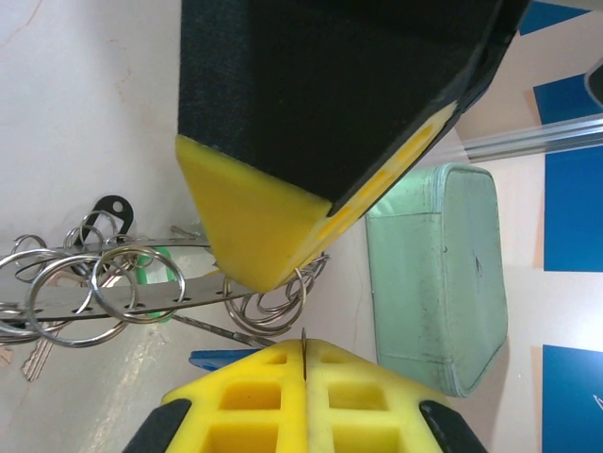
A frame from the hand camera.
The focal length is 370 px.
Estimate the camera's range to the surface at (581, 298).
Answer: It's roughly 56.6 centimetres from the lens.
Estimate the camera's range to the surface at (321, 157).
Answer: It's roughly 6.3 centimetres from the lens.
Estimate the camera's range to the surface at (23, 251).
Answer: It's roughly 17.2 centimetres from the lens.
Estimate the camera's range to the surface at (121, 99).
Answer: It's roughly 21.7 centimetres from the lens.
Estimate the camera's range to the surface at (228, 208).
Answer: It's roughly 7.6 centimetres from the lens.
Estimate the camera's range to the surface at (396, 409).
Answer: It's roughly 6.1 centimetres from the lens.
